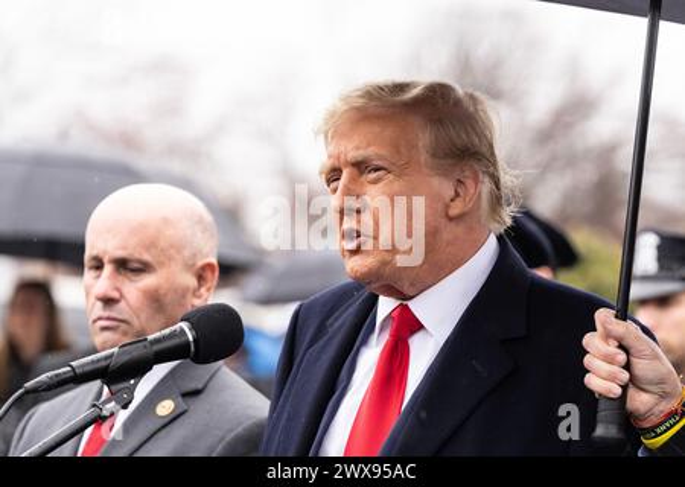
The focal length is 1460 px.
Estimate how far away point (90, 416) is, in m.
3.025
